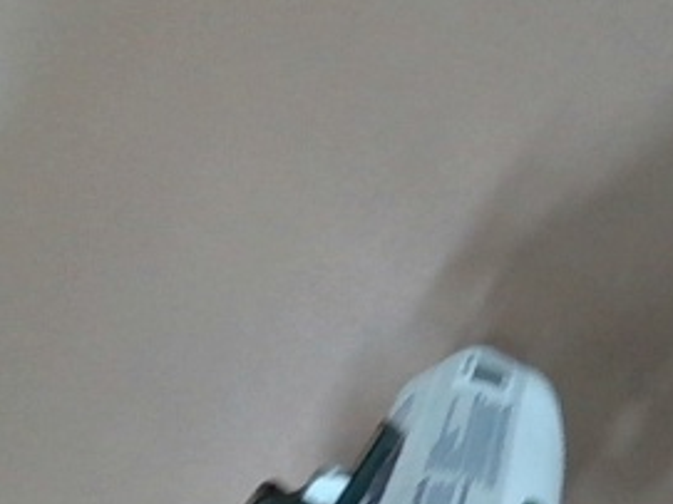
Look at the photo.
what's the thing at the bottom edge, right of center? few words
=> rounded white piece with grey markings
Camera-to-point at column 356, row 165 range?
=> roughly 46.9 cm
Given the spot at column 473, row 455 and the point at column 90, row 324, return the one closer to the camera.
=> the spot at column 473, row 455
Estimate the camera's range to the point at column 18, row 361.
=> roughly 57.6 cm
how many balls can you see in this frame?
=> There are no balls in view.
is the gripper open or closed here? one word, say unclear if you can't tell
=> Unclear
